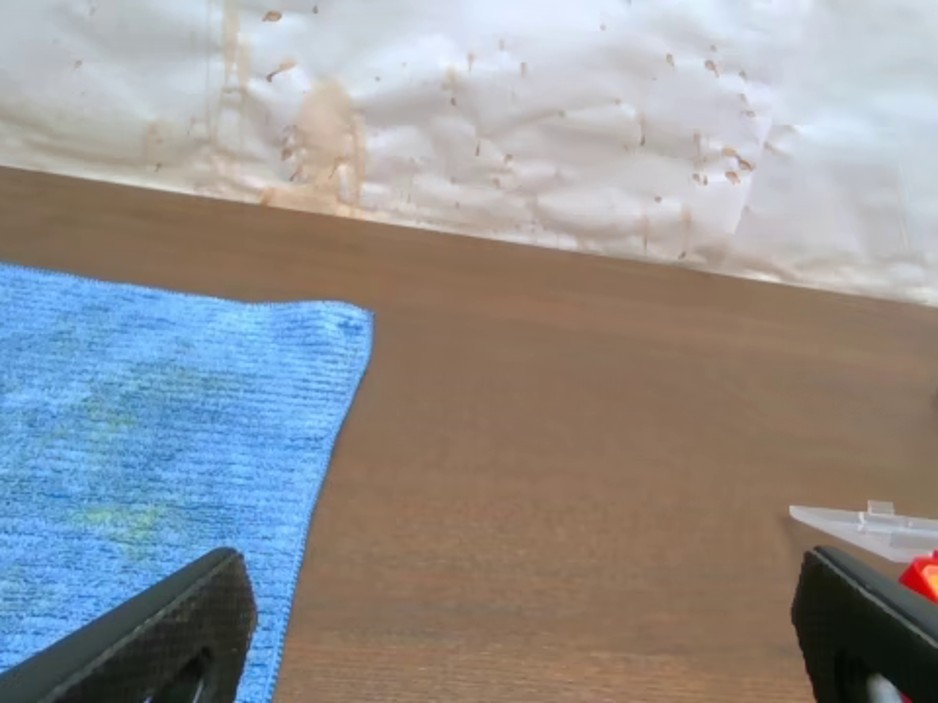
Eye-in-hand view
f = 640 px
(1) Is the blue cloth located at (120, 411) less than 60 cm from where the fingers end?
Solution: Yep.
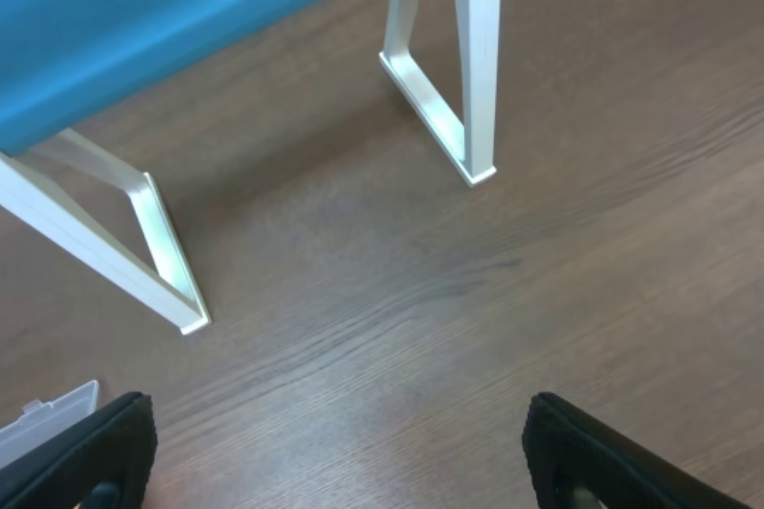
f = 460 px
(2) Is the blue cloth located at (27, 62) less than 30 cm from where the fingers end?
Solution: Yep.
